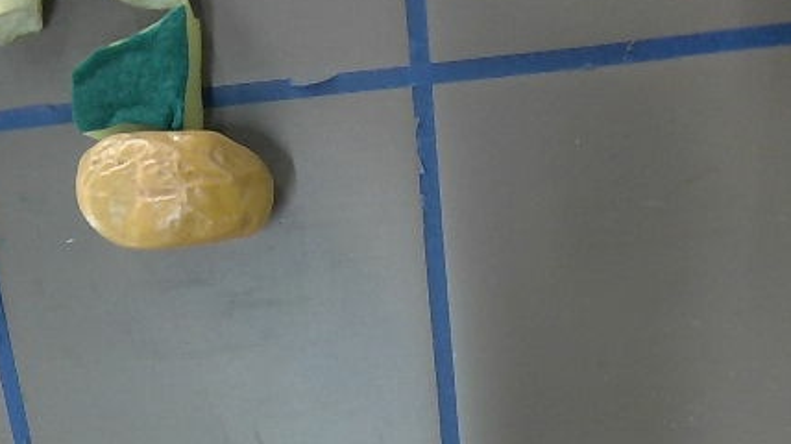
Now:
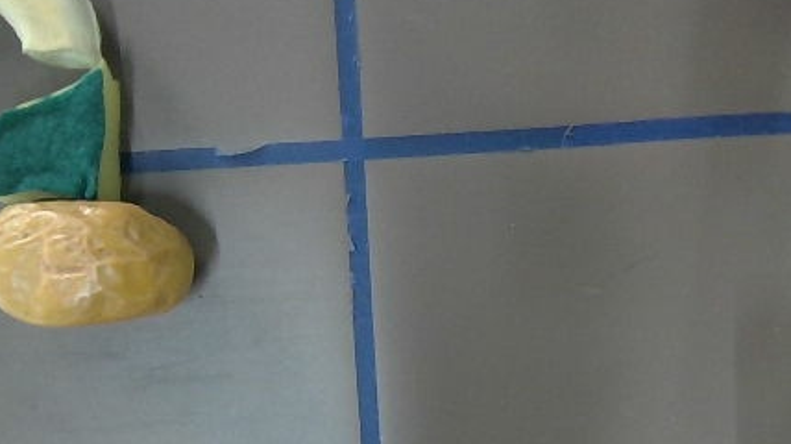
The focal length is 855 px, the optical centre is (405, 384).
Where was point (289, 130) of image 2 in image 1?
[360, 59]
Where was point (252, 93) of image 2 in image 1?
[324, 25]
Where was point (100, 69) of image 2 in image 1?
[183, 5]
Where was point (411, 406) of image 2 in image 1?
[482, 322]
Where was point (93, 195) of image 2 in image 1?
[179, 125]
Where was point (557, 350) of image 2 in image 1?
[623, 263]
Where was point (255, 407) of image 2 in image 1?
[334, 328]
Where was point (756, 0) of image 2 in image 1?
out of view
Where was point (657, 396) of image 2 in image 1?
[723, 306]
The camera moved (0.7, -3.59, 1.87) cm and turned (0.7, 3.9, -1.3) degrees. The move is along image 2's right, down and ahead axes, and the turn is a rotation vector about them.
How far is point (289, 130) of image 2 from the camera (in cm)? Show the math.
Same point in image 1: (360, 59)
Lens distortion: small
With the camera's turn undone = (360, 59) rotated by (-0.7, -3.9, 1.3) degrees = (309, 68)
Parallax in y = 68 − 130 = -62 px
Pixels from centre = 68 − 384 = -316 px
Depth = (focal length × move down − pixels from centre × move ahead) ÷ parallax = (855 × (-3.59) − (-316) × 1.87) ÷ (-62) = (-3069.45 − (-590.92)) ÷ (-62) = -2478.53 ÷ (-62) = 40.0 cm
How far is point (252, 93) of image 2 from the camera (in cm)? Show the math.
Same point in image 1: (324, 25)
Lens distortion: small
With the camera's turn undone = (324, 25) rotated by (-0.7, -3.9, 1.3) degrees = (273, 32)
Parallax in y = 32 − 93 = -61 px
Pixels from centre = 32 − 384 = -352 px
Depth = (focal length × move down − pixels from centre × move ahead) ÷ parallax = (855 × (-3.59) − (-352) × 1.87) ÷ (-61) = (-3069.45 − (-658.24)) ÷ (-61) = -2411.21 ÷ (-61) = 39.5 cm
